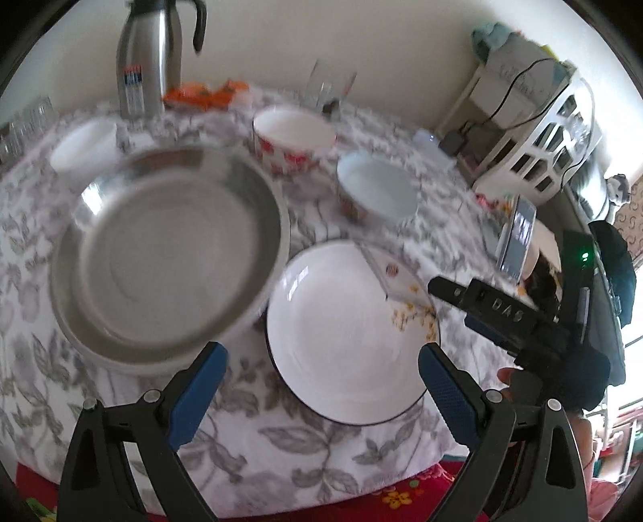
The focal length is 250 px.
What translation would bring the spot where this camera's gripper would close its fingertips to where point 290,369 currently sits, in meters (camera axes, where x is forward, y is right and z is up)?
(0.060, -0.024, -0.041)

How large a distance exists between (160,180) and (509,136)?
689mm

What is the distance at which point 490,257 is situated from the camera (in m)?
0.387

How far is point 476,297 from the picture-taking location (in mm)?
142

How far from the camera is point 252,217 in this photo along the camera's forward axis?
0.731 feet

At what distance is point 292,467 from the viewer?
0.543 feet

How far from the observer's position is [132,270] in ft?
0.569

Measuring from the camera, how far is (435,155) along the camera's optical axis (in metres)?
0.474

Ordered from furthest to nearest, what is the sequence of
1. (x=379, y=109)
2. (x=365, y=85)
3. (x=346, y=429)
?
1. (x=379, y=109)
2. (x=365, y=85)
3. (x=346, y=429)

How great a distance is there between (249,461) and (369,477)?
0.371 feet

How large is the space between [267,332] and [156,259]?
120 millimetres

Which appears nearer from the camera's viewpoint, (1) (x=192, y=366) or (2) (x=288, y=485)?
(1) (x=192, y=366)

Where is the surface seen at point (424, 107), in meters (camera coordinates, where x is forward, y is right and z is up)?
(0.540, 0.297, 0.484)

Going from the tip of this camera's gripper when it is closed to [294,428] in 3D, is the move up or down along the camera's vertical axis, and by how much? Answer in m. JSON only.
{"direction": "down", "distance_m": 0.097}

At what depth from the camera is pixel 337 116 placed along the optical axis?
0.418 metres

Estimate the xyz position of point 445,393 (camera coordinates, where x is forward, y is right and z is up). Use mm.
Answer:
(81, 49, -46)

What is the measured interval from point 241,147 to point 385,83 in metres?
0.444

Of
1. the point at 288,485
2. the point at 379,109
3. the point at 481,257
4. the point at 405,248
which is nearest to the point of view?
the point at 288,485

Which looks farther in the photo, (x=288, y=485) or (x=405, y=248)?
(x=405, y=248)

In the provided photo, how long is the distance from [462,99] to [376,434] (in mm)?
794

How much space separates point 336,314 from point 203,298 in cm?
12.8

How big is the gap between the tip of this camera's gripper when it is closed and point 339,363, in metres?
0.105

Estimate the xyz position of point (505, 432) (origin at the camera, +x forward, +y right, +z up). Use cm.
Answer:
(4.7, 5.6, -4.7)

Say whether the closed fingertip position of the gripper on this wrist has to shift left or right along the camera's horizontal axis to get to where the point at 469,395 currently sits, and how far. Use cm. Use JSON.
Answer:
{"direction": "right", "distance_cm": 5.2}

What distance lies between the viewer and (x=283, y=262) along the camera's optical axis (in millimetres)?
181

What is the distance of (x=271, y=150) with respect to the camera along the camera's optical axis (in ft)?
0.856
